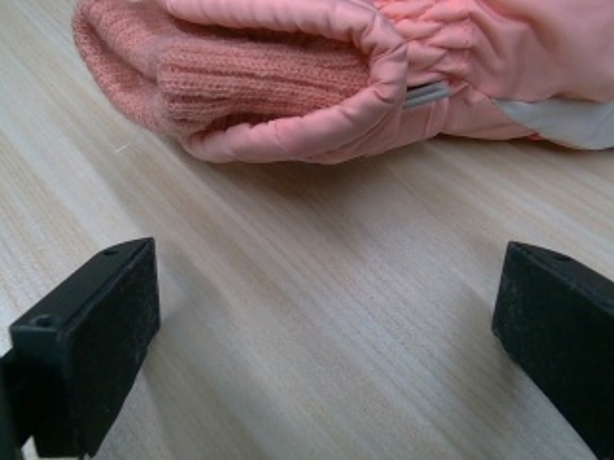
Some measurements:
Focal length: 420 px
Query: Estimate depth: the pink glove at (292, 77).
Result: 85 millimetres
Query: At what distance from the camera does point (263, 267) appear?
Result: 111 millimetres
Query: Tell me how far into the scene point (551, 315) sits, measured from the camera.
Result: 75 millimetres
Query: Is it more than 60 millimetres from the camera to point (94, 171)? Write 1 for yes and 0 for no.
Result: 1
Query: What distance separates the pink glove at (292, 77) from point (325, 250)?
Result: 47 millimetres
Query: Please compute the straight-line distance between point (94, 171) and point (551, 315).
Result: 121 millimetres
